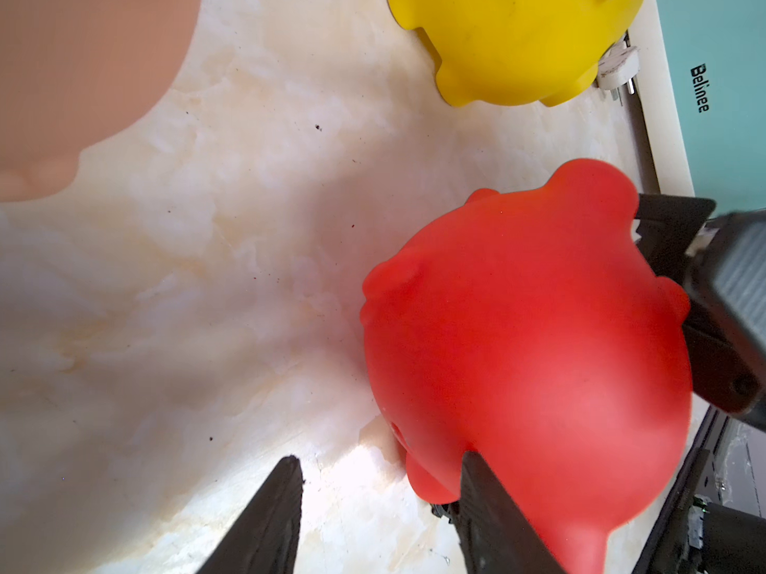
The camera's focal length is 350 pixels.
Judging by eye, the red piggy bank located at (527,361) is 9.2 centimetres from the camera.
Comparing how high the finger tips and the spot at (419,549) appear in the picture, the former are higher.
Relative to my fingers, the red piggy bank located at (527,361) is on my right.
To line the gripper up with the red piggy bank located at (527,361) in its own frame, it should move 3.9 centimetres to the right and 2.8 centimetres up.
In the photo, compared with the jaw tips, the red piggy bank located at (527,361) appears higher.
